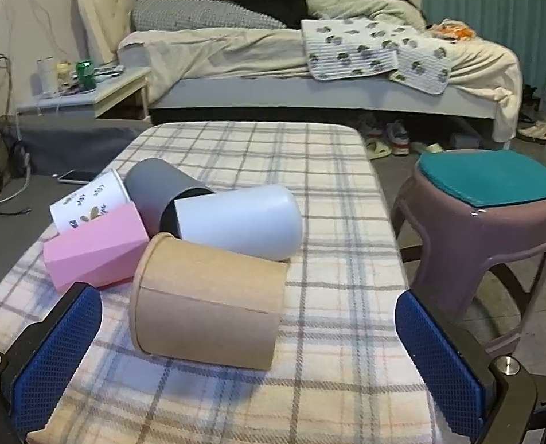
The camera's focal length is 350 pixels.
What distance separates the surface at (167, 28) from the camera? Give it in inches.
58.9 inches.
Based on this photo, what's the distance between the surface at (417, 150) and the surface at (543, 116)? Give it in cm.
156.1 centimeters.
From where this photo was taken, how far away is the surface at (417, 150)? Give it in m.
1.682 meters.
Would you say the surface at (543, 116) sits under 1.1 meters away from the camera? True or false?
False.
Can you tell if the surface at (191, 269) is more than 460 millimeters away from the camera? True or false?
False.
